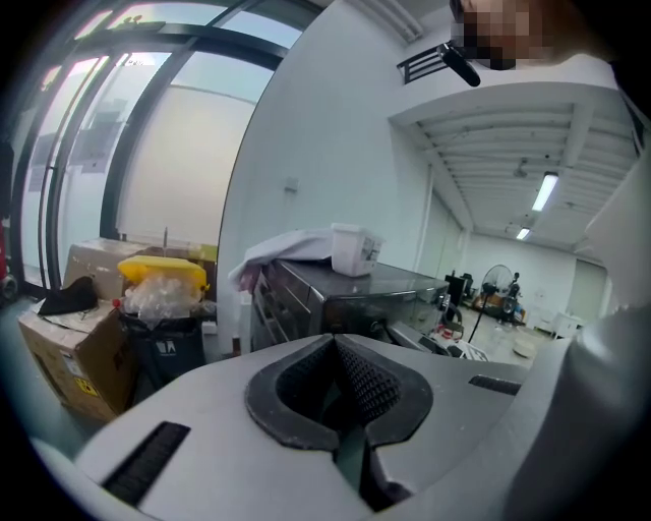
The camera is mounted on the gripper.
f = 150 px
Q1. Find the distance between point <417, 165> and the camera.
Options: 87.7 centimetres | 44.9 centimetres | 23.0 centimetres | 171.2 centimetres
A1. 171.2 centimetres

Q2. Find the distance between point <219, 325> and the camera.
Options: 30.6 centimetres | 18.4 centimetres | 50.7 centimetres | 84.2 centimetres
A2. 84.2 centimetres

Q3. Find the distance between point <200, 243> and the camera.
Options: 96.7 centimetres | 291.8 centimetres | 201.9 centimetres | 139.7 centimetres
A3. 96.7 centimetres

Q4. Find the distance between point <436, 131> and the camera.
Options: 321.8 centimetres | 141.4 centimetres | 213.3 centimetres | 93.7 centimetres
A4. 141.4 centimetres

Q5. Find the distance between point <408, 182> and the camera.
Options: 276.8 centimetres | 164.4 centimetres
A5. 164.4 centimetres

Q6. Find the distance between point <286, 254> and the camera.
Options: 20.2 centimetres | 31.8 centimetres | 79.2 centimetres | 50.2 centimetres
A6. 31.8 centimetres

